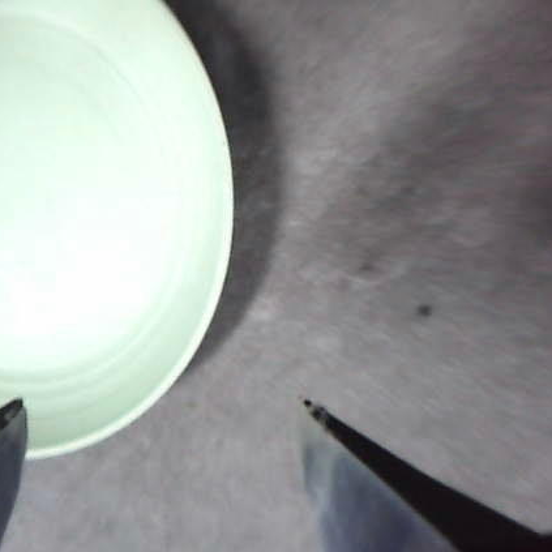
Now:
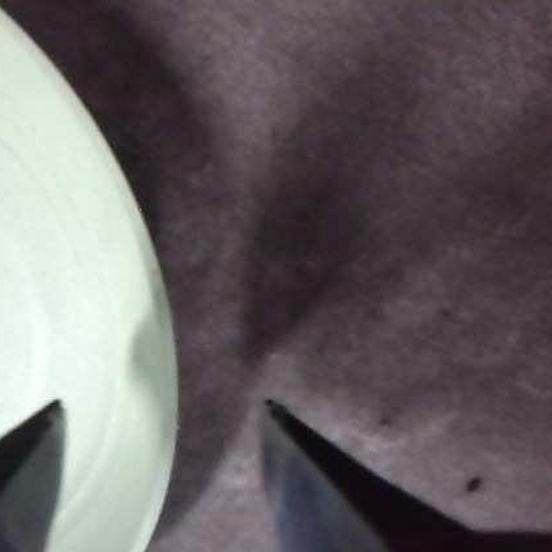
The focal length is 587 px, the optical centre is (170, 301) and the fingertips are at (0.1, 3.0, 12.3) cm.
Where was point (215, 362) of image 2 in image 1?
[253, 228]
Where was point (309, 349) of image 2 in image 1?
[317, 216]
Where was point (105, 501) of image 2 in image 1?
[159, 340]
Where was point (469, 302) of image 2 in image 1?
[423, 181]
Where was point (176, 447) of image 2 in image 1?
[220, 294]
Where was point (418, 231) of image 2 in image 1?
[391, 134]
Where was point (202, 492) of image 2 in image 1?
[236, 325]
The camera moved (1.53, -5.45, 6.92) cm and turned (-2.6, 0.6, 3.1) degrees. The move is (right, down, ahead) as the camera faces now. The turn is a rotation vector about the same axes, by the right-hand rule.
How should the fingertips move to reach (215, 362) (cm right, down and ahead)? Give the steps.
In image 1: (253, 228)
Lens distortion: small
With the camera's turn undone = (253, 228) rotated by (2.6, -0.6, -3.1) degrees = (242, 197)
Parallax in y = 197 - 362 = -165 px
Pixels from centre = 197 - 301 = -104 px
Depth = (focal length × move down - pixels from centre × move ahead) / parallax = (587 × (-5.45) - (-104) × 6.92) / (-165) = (-3199.15 - (-719.68)) / (-165) = -2479.47 / (-165) = 15.0 cm
Right of the camera = (x - centre x) × depth / focal length = (215 - 170) × 15.0 / 587 = 1.1 cm
Down from the camera = (y - centre y) × depth / focal length = (362 - 301) × 15.0 / 587 = 1.6 cm
Offset = (right, down, depth) - fingertips = (1.1, 1.6, 15.0) - (0.1, 3.0, 12.3) = (1.0, -1.4, 2.7) cm
Between the fingers? no
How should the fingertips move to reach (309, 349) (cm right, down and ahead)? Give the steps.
In image 1: (317, 216)
Lens distortion: small
With the camera's turn undone = (317, 216) rotated by (2.6, -0.6, -3.1) degrees = (306, 181)
Parallax in y = 181 - 349 = -168 px
Pixels from centre = 181 - 301 = -120 px
Depth = (focal length × move down - pixels from centre × move ahead) / parallax = (587 × (-5.45) - (-120) × 6.92) / (-168) = (-3199.15 - (-830.4)) / (-168) = -2368.75 / (-168) = 14.1 cm
Right of the camera = (x - centre x) × depth / focal length = (309 - 170) × 14.1 / 587 = 3.3 cm
Down from the camera = (y - centre y) × depth / focal length = (349 - 301) × 14.1 / 587 = 1.2 cm
Offset = (right, down, depth) - fingertips = (3.3, 1.2, 14.1) - (0.1, 3.0, 12.3) = (3.2, -1.8, 1.8) cm
Between the fingers? no
